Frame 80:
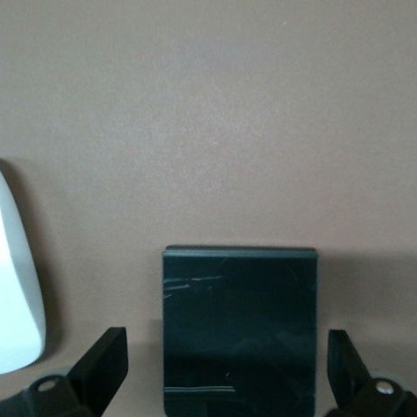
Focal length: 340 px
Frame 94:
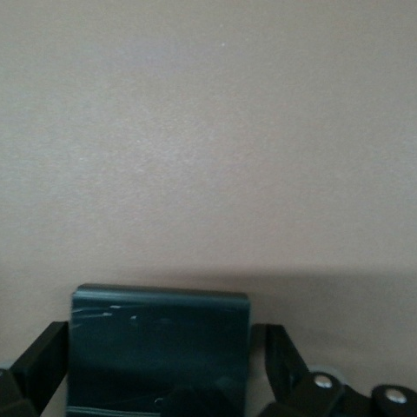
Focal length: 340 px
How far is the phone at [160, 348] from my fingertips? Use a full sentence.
From the fingertips, the distance to the phone at [160, 348] comes to 33 mm.
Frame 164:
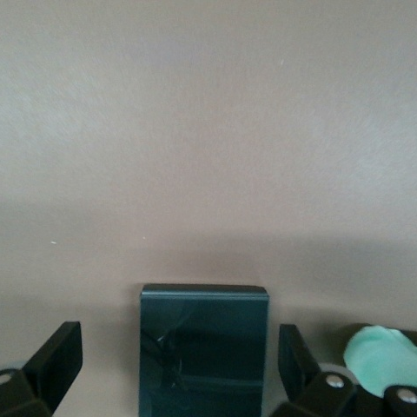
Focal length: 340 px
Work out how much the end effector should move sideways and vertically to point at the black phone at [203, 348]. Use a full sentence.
Depth aside, aligning with the black phone at [203, 348] needs a move of 10 mm to the right and 22 mm down.
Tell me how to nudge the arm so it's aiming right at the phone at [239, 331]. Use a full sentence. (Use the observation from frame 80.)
In its own frame, the gripper should go toward the phone at [239, 331] by 4 mm to the right and 3 mm up.
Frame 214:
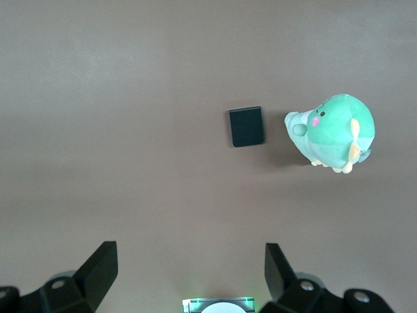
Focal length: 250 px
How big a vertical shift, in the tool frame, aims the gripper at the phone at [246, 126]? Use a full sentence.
The gripper's vertical error to the phone at [246, 126], expressed in its own frame, is 81 mm up.
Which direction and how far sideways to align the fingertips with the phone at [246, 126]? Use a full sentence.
Lining my fingers up with the phone at [246, 126] takes a sideways move of 97 mm to the right.
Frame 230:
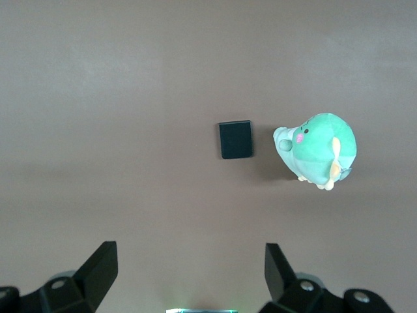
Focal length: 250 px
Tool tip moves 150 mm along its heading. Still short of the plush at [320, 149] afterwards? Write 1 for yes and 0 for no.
1
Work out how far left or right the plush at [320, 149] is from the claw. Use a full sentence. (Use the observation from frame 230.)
Relative to the jaws, the side-to-side position of the plush at [320, 149] is 193 mm to the right.
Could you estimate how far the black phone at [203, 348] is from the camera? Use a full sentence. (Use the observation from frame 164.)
From where the picture was taken, the black phone at [203, 348] is about 190 mm away.
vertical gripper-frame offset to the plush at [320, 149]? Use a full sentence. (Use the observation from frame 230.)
For the arm to point straight at the plush at [320, 149], its up/down shift in the gripper's own frame is 44 mm up.
